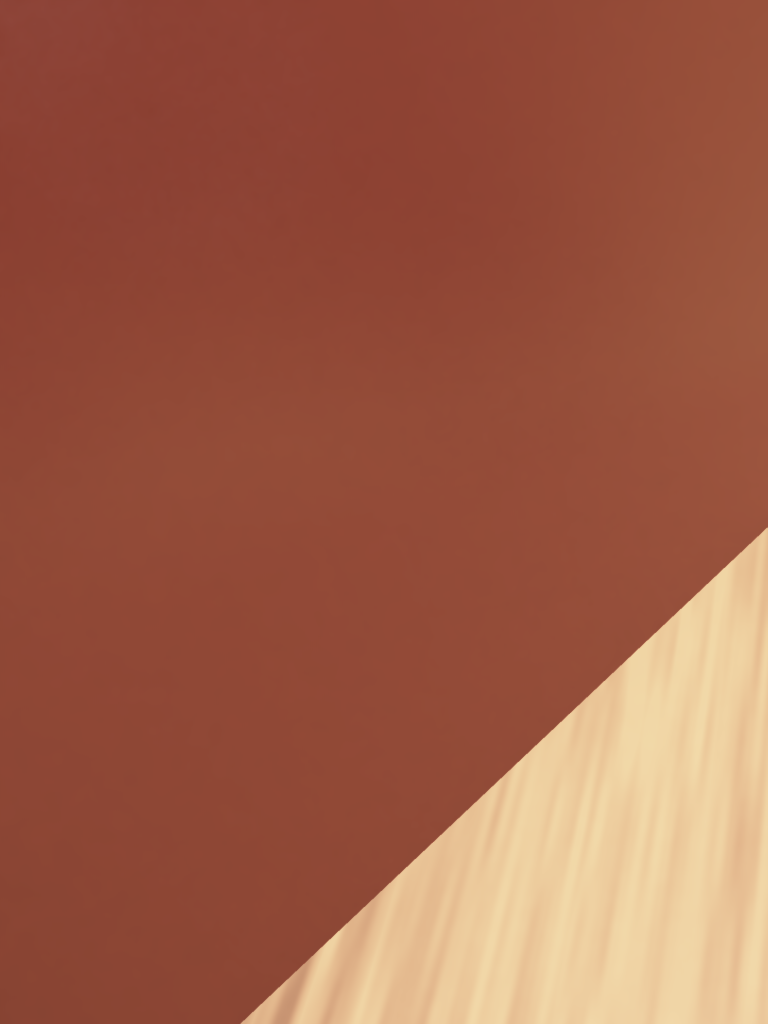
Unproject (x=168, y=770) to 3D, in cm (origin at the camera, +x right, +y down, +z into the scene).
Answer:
(-3.4, 4.1, 25.1)

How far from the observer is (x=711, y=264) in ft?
1.076

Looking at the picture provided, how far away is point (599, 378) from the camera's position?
31.0cm

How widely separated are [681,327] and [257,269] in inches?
5.15

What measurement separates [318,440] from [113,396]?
46mm

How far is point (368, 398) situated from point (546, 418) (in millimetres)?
56

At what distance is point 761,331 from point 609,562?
0.213ft

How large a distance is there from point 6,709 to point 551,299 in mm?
124

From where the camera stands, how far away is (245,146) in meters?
0.213

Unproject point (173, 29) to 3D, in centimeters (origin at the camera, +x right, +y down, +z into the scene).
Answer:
(-2.6, -5.9, 19.6)

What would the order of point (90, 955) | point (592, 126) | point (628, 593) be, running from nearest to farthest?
1. point (90, 955)
2. point (592, 126)
3. point (628, 593)

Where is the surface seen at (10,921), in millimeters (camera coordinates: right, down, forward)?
(-55, 60, 235)

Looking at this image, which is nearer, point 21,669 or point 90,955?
point 21,669

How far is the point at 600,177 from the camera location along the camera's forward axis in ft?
0.929

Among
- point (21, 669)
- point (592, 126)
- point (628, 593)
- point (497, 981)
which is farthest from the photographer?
point (628, 593)

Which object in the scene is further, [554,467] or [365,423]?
[554,467]

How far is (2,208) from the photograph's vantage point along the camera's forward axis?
18.6 centimetres

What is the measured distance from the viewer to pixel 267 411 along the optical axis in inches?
9.33

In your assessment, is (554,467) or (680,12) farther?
(554,467)

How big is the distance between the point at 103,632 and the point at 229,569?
0.025 metres

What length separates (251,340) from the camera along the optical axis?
228 millimetres

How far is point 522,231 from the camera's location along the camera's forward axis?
27.1 centimetres

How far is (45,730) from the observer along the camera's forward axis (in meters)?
0.226
